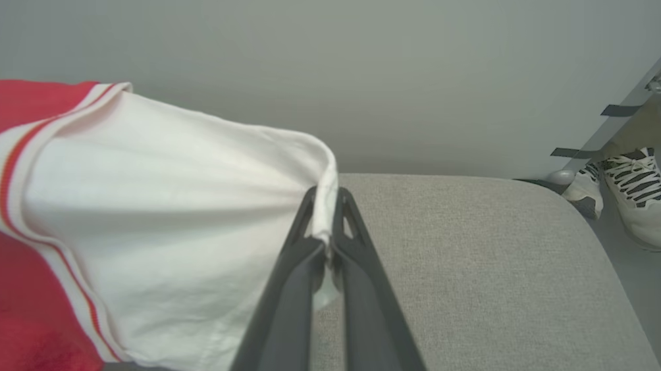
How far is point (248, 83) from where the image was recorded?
17.15 inches

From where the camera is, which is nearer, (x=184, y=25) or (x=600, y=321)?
(x=600, y=321)

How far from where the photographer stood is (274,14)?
36.1 centimetres

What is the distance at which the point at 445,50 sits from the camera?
393 millimetres

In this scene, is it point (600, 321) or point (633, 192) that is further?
point (633, 192)

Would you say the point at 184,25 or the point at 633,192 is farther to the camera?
the point at 633,192

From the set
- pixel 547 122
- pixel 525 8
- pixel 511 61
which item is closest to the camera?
pixel 525 8

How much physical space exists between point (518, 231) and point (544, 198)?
0.079m

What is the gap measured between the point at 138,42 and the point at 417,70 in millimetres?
362

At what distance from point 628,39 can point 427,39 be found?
0.231 meters

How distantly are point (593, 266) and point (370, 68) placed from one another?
1.107 ft

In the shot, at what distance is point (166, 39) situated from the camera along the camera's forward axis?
385mm

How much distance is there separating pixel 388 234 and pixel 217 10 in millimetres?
318

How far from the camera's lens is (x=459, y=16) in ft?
1.168

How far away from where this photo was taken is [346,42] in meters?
0.390

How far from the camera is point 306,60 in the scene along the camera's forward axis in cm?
41.0

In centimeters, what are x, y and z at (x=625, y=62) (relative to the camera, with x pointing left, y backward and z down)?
(-37.0, -39.6, -15.4)

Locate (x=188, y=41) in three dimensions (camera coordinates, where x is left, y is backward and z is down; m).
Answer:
(0.178, -0.387, -0.181)

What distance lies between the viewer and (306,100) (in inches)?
18.11

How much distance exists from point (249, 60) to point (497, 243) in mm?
365

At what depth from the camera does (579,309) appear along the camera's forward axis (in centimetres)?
31.9

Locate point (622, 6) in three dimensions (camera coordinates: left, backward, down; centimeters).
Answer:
(-31.2, -33.2, -19.1)

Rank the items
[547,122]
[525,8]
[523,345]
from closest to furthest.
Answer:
[523,345] < [525,8] < [547,122]
